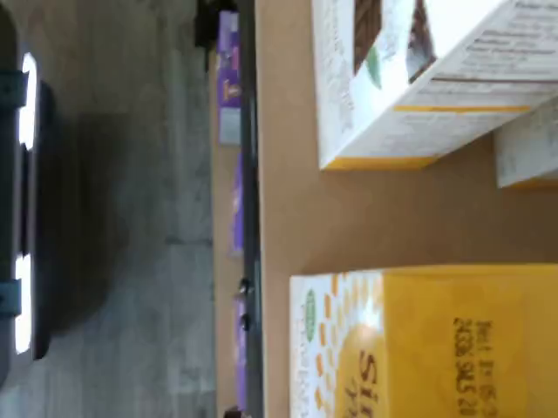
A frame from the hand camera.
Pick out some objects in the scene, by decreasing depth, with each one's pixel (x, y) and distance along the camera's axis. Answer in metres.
1. purple box: [237, 232]; 0.731 m
2. purple box: [228, 89]; 0.729 m
3. white cardboard box: [527, 146]; 0.248 m
4. white cardboard box: [401, 84]; 0.154 m
5. yellow box: [463, 340]; 0.118 m

